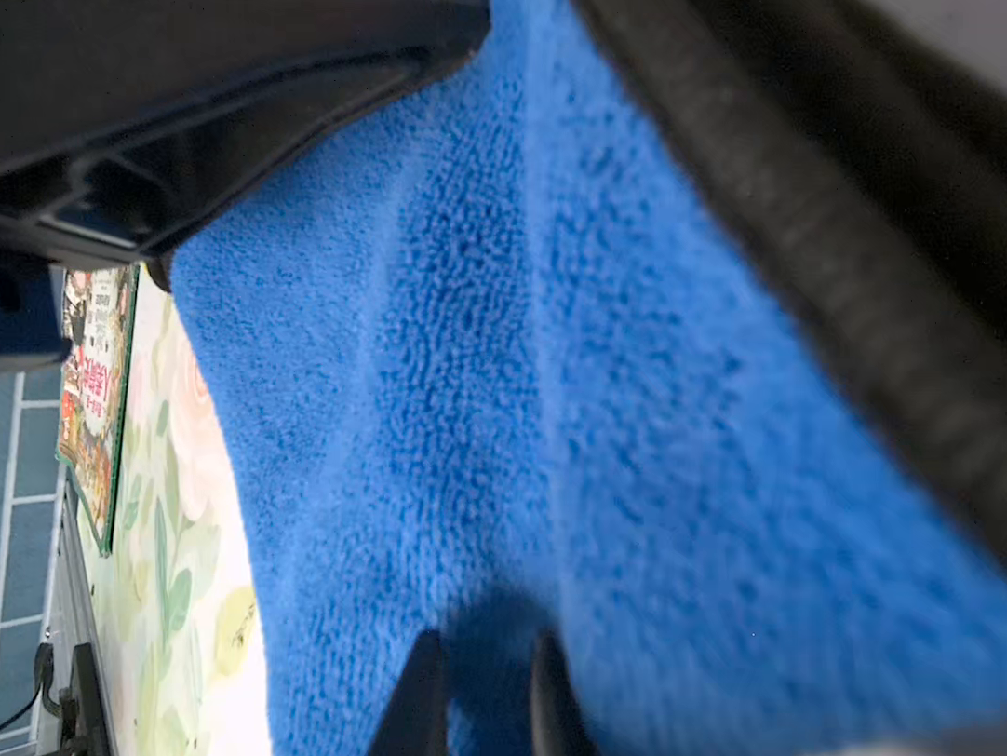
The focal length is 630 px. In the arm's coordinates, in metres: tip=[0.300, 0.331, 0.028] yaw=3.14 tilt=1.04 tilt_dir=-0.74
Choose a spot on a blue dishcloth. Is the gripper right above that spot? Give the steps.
Blue dishcloth: pixel (516, 248)
Going straight down, the gripper lands at: (477, 651)
Error right in the image ≈ 0.010 m
Error up in the image ≈ 0.057 m
Image right, in the arm's axes = (cos(yaw), sin(yaw)) = (cos(3.14), sin(3.14)) = (-1.000, 0.002)
Image up, in the arm's axes = (-sin(yaw), cos(yaw)) = (-0.002, -1.000)
Move = error right × image right + error up × image up = 0.010 × (-1.000, 0.002) + 0.057 × (-0.002, -1.000) = (-0.010, -0.057) m
Goal = tip + move = (0.300, 0.331) + (-0.010, -0.057) = (0.290, 0.274) m
Length of the move = √((-0.010)² + (-0.057)²) = 0.058 m
Lined up (within 0.02 m)? 0.058 ≥ 0.02, so no
